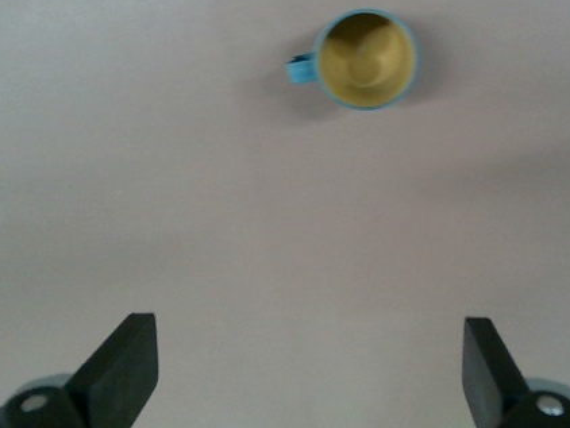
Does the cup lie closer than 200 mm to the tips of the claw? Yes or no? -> no
